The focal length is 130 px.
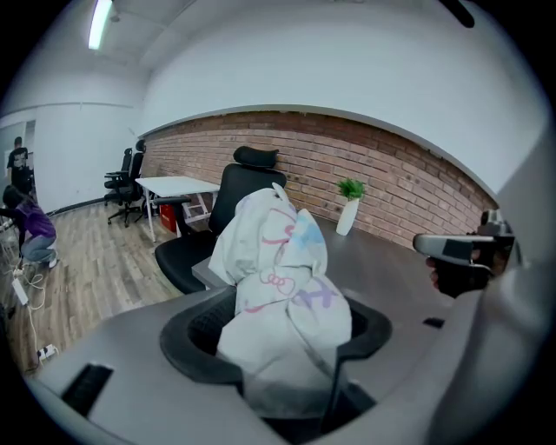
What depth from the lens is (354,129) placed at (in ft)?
2.216

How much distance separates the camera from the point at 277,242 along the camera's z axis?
0.090 m

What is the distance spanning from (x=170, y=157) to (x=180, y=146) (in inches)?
12.74

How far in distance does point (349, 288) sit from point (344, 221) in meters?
0.421

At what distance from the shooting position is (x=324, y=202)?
881 mm

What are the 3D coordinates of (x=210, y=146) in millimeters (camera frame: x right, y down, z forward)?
(-686, -784, 1155)

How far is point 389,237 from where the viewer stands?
0.752m

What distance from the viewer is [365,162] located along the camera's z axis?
0.710 m

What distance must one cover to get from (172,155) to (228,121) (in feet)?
3.832

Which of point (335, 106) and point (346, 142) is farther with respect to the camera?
point (346, 142)

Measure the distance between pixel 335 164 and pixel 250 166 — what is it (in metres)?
0.600

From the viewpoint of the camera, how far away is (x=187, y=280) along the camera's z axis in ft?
1.754

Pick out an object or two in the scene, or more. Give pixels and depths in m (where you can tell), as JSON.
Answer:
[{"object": "black office chair", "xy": [239, 195], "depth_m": 0.901}, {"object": "folded umbrella", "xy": [278, 279]}]

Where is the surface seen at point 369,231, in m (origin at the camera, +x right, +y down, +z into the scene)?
(0.643, 0.064, 0.804)

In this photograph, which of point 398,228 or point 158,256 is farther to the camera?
point 398,228

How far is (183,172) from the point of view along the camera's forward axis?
1.431 meters

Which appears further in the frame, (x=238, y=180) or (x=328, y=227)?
(x=238, y=180)

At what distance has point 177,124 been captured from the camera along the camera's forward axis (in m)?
1.304
